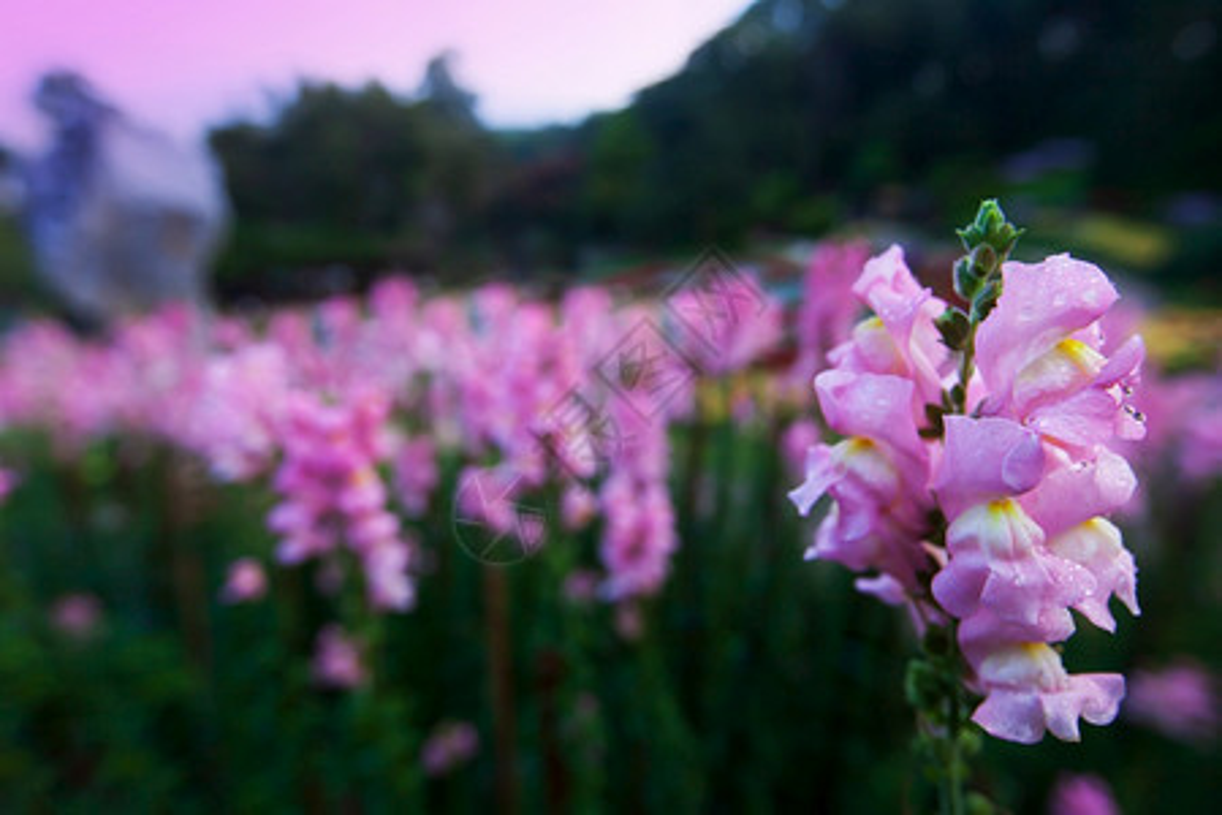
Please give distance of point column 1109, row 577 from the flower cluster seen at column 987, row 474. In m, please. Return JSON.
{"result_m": 0.041}
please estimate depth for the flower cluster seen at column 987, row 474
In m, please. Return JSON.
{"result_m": 0.244}
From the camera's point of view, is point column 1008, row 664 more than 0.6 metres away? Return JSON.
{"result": false}
